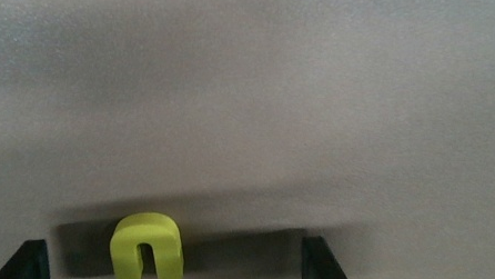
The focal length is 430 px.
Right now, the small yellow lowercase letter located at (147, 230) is 2.8 centimeters from the gripper tips.
